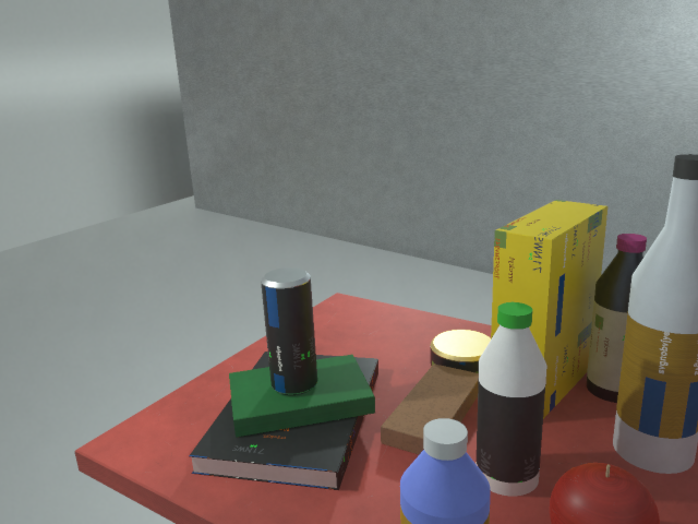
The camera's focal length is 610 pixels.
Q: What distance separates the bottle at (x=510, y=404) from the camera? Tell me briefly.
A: The depth is 54 cm.
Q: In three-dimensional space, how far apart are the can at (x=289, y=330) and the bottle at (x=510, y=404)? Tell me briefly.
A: Approximately 24 cm.
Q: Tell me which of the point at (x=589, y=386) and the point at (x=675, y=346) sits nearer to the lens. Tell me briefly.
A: The point at (x=675, y=346) is nearer.
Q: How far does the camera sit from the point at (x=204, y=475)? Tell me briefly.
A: Somewhere near 62 cm.
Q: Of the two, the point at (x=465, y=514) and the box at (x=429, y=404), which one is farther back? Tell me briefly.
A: The box at (x=429, y=404) is deeper.
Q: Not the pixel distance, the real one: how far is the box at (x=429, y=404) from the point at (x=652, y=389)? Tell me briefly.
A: My estimate is 23 cm.
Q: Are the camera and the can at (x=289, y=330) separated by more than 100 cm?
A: nope
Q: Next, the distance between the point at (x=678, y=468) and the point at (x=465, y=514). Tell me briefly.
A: Somewhere around 31 cm.
